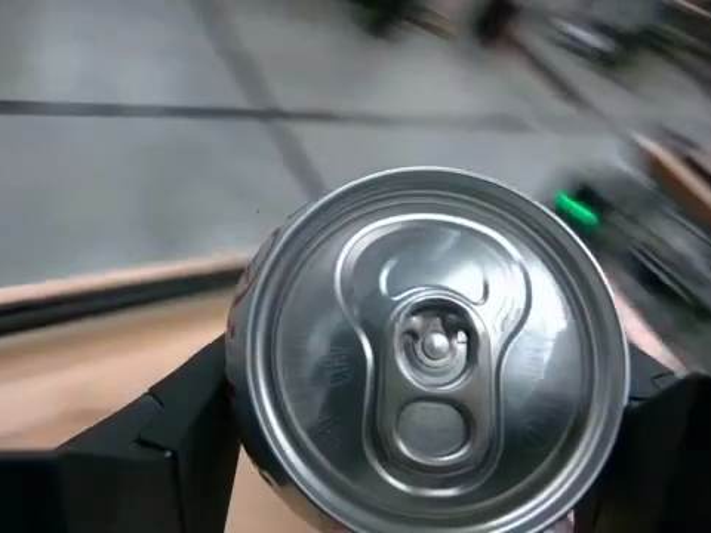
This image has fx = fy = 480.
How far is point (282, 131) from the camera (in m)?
2.260
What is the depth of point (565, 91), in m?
4.314
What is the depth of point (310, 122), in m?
2.409
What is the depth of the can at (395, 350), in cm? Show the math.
True size ~ 6.5 cm
Edge pixels: (227, 350), (625, 350)
Size in the image = 625 - 227 = 398 px
Distance from the camera = focal length * true size / size in the image = 480 * 6.5 / 398 = 7.8 cm
